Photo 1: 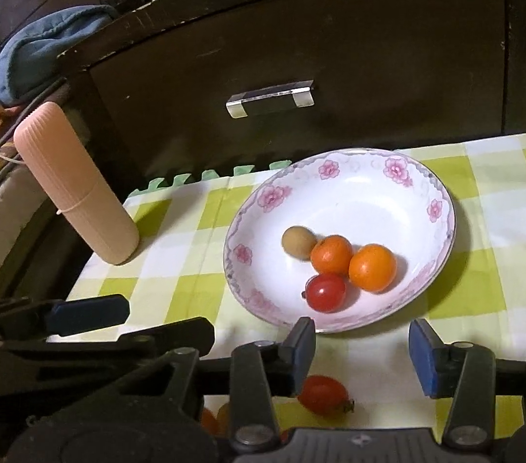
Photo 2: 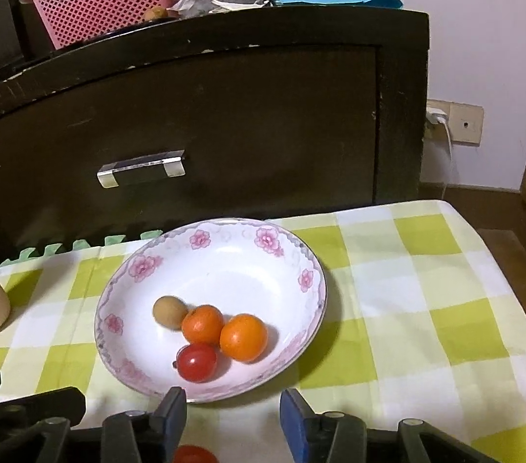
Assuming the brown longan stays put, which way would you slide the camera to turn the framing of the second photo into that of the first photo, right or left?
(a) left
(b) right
(a)
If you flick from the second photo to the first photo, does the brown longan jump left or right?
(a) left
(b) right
(b)
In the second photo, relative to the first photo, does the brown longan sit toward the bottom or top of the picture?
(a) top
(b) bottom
(b)
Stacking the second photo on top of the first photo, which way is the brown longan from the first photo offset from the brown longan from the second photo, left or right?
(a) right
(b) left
(a)
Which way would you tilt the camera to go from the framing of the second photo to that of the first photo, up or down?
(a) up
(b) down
(b)
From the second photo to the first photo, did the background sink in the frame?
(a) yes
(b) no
(b)
